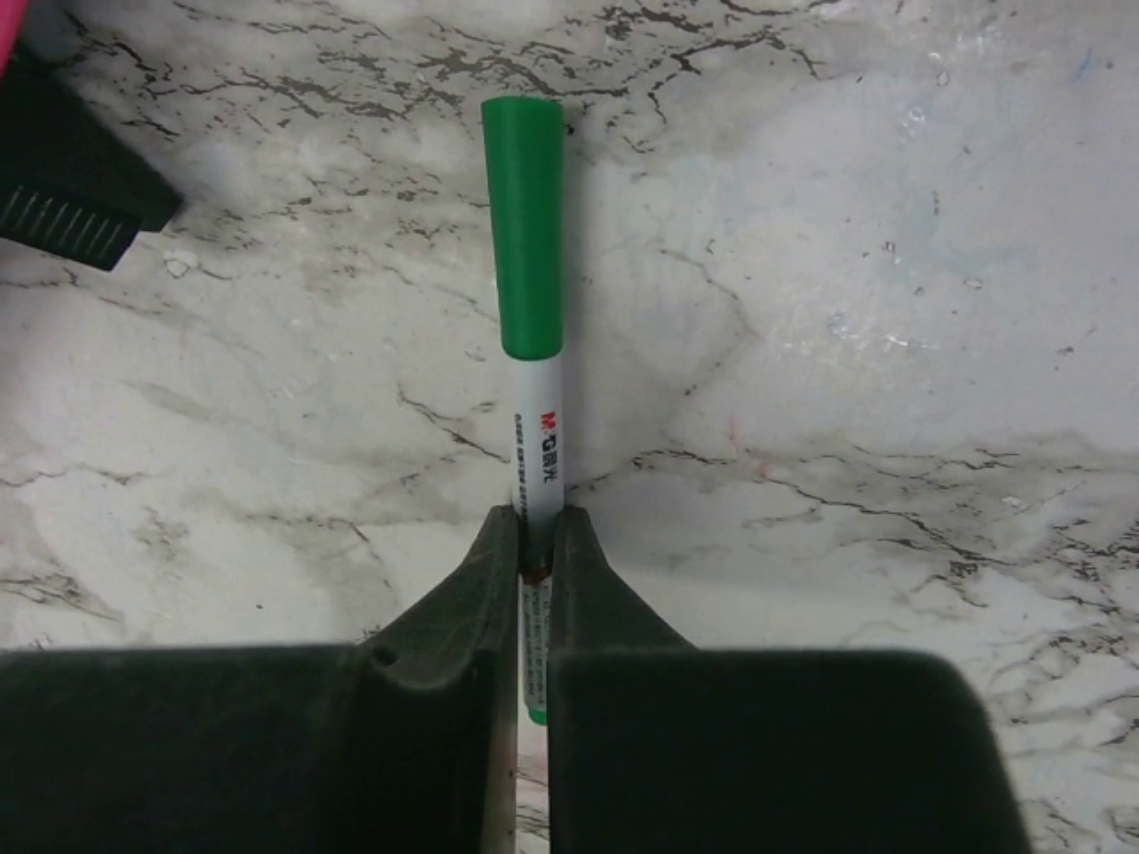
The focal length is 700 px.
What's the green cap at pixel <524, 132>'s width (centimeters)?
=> Approx. 1.1cm.
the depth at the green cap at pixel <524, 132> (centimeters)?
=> Approx. 10.4cm.
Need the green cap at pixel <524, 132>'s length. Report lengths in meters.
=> Approx. 0.041m.
